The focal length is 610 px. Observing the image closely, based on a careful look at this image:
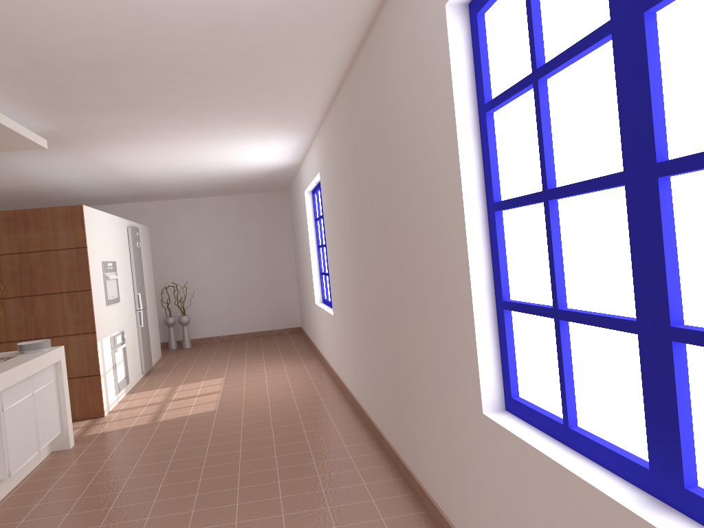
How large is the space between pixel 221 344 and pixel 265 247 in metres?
1.84

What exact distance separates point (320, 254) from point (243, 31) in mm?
4710

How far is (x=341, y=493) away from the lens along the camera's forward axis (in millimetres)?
3364

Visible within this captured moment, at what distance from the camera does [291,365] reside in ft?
24.7

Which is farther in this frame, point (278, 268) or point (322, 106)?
point (278, 268)

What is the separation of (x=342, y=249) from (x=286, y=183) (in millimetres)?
4859

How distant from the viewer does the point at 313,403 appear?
5481 millimetres

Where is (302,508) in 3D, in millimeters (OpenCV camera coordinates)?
(-262, 1287, 3211)

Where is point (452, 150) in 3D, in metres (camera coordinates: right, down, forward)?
(0.36, -0.41, 2.19)

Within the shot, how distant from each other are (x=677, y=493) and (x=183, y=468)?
3.40 metres

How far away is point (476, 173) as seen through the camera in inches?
84.0

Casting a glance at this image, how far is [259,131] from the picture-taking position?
5.58m

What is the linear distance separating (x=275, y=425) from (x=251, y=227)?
6.13 meters

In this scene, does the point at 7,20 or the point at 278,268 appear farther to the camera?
the point at 278,268

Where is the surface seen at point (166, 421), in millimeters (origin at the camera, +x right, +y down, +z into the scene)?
(-1616, 1376, 5319)

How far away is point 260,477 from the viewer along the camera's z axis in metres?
3.73

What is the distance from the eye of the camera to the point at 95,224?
20.0 feet

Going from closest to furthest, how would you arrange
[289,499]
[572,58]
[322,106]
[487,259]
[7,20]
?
[572,58] → [487,259] → [7,20] → [289,499] → [322,106]

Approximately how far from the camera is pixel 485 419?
2120 mm

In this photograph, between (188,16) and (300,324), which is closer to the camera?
(188,16)

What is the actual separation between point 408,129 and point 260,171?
5.57 m

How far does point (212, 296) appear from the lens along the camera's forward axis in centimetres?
1049

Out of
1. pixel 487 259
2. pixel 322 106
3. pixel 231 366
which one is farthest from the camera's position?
pixel 231 366
